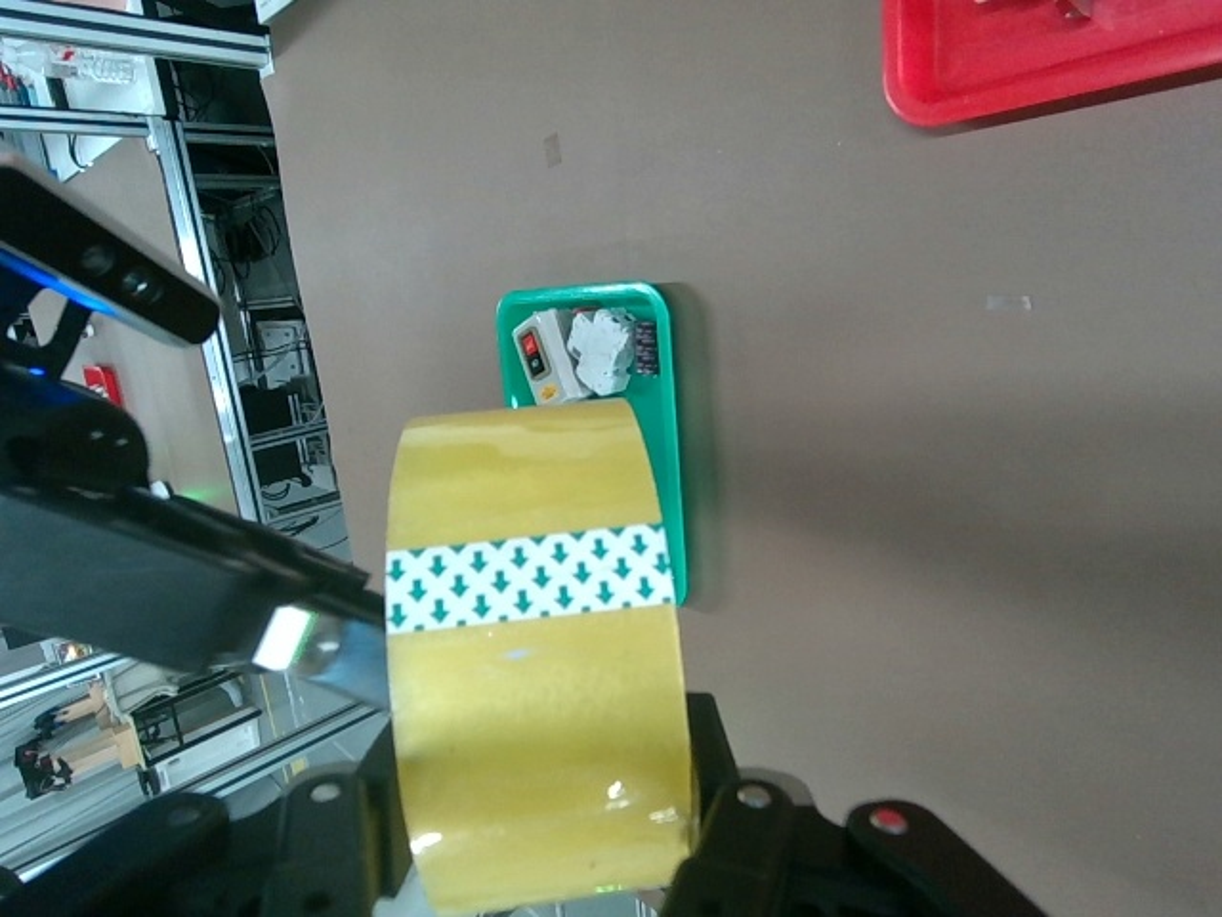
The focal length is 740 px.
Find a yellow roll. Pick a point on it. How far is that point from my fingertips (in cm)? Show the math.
Where the fingertips would meet: at (567, 730), depth ≈ 16.4 cm
Yellow roll: at (541, 717), depth ≈ 13.4 cm
Ahead = object depth - fingertip depth = 13.4 - 16.4 = -3.0 cm
Right of the fingertips ≈ -0.3 cm
Down from the fingertips ≈ -1.3 cm
Distance = sqrt(ahead^2 + right^2 + down^2) = sqrt((-3.0)^2 + (-0.3)^2 + (-1.3)^2) = 3.3 cm
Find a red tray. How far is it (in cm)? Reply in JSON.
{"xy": [961, 58], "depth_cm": 47.5}
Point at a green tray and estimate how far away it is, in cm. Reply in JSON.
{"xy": [652, 392], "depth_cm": 73.0}
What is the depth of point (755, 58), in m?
0.583
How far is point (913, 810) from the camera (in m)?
0.108
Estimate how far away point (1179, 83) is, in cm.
40.9
